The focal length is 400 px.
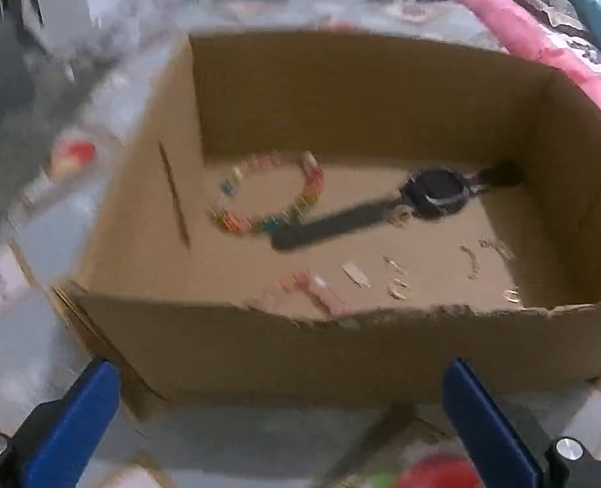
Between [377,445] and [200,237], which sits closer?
[377,445]

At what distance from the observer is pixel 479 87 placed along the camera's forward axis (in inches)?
12.00

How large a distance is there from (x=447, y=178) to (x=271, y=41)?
17.8 cm

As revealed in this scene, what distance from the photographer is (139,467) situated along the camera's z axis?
17.4cm

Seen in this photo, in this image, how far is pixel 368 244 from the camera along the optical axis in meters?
0.27

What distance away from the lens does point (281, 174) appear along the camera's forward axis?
1.040 feet

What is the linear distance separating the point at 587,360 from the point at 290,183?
0.24m

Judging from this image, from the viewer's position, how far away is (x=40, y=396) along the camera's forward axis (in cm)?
19.1

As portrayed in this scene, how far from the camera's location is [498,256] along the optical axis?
0.898 ft

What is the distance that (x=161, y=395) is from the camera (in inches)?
7.56

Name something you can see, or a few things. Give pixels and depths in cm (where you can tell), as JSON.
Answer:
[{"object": "pink bead bracelet", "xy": [309, 291]}, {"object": "multicoloured bead bracelet", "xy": [270, 200]}, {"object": "cardboard box", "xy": [407, 343], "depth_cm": 13.4}, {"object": "dark watch", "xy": [436, 194], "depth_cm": 30.0}]

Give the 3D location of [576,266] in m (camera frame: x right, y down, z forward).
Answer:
(0.214, 0.016, 0.256)

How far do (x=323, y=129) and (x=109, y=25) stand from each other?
1.69m

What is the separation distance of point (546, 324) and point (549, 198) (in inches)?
8.47

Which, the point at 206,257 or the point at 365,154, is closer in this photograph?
the point at 206,257

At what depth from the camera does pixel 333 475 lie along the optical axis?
0.18 metres

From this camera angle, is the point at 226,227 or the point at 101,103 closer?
the point at 226,227

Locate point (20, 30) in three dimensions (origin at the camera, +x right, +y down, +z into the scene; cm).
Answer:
(-133.1, -105.7, 138.5)
